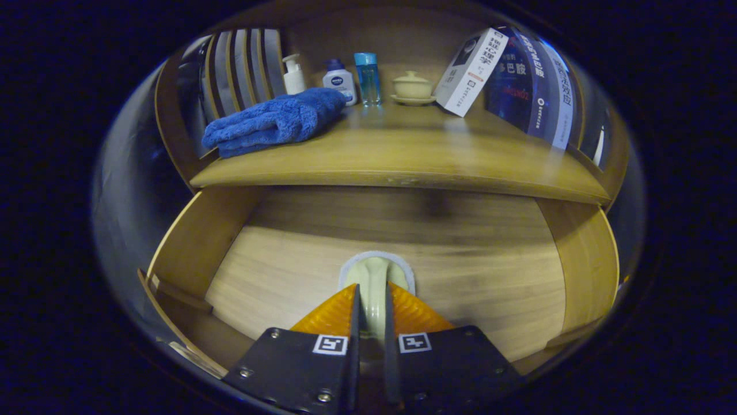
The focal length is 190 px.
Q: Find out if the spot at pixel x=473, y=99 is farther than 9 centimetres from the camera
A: Yes.
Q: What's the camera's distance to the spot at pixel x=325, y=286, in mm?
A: Approx. 181 millimetres.
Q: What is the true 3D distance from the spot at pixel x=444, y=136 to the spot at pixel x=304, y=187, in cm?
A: Approx. 24.2 centimetres.
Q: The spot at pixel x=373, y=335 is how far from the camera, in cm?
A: Approx. 9.6 centimetres.
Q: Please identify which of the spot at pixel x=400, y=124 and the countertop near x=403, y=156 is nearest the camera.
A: The countertop near x=403, y=156.
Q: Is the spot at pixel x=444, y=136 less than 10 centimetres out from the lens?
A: No.
